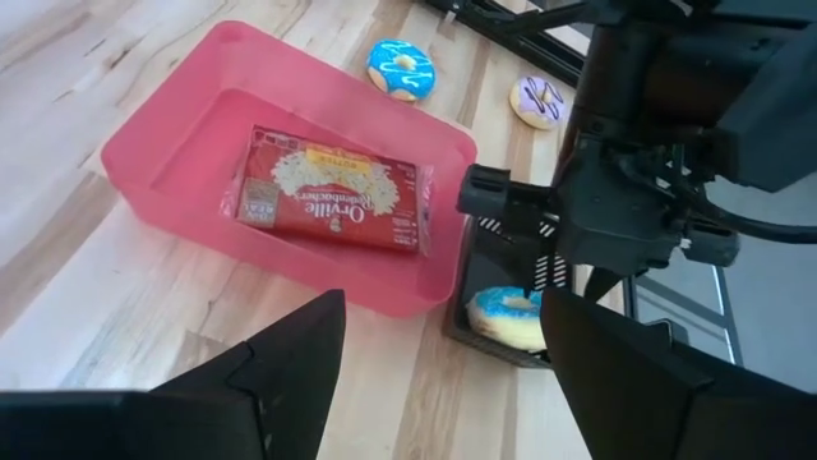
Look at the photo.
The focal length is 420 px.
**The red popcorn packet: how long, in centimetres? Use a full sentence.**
In the real world, the longest dimension of the red popcorn packet is about 17.0 cm.

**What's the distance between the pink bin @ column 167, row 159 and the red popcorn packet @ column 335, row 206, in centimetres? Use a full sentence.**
In the real scene, the pink bin and the red popcorn packet are separated by 14.1 cm, point to point.

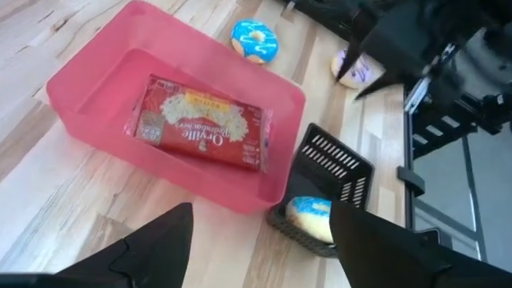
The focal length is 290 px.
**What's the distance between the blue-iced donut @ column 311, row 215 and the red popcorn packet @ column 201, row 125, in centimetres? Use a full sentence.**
In the real scene, the blue-iced donut and the red popcorn packet are separated by 17.2 cm, point to point.

